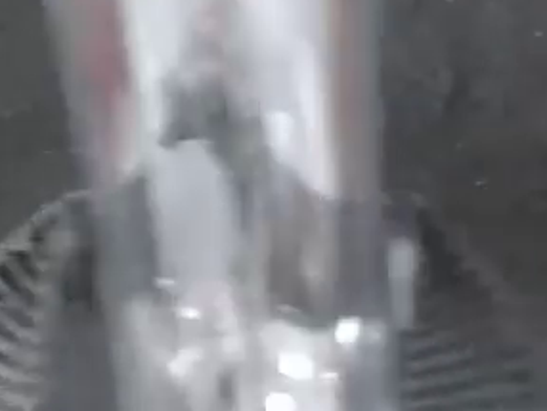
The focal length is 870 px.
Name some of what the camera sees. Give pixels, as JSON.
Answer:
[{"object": "clear bottle", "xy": [218, 148]}]

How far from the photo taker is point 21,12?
16.8 cm

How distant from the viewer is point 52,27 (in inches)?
6.62

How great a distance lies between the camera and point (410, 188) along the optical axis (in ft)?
0.54

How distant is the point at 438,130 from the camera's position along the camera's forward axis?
0.16 metres

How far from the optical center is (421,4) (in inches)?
6.29

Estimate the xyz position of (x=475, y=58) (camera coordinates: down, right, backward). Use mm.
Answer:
(-27, 37, -160)

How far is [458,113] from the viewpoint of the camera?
0.530ft

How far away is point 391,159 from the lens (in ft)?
0.54

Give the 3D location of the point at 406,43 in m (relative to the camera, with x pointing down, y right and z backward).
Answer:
(-0.030, 0.025, -0.161)

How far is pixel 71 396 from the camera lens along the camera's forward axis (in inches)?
6.83
